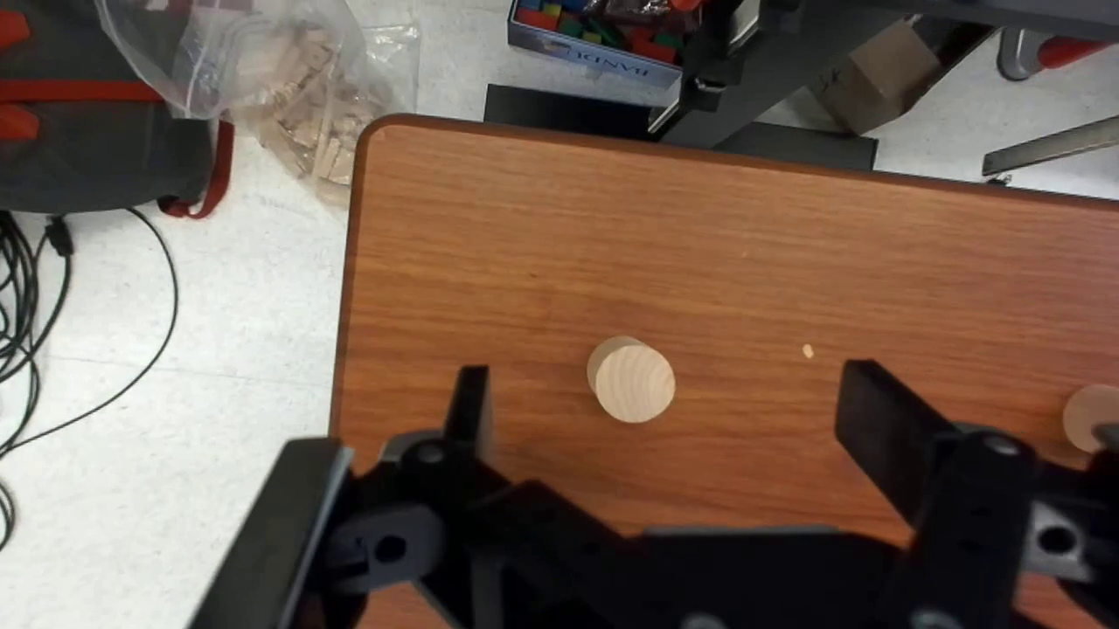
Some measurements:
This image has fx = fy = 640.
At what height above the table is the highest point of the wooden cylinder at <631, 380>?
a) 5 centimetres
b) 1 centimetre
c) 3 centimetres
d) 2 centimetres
c)

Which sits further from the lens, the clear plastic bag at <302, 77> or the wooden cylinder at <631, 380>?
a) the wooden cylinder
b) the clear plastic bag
b)

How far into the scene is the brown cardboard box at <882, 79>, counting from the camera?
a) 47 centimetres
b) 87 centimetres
b)

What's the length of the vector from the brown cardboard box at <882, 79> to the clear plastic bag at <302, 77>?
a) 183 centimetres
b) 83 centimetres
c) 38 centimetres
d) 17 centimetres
b)

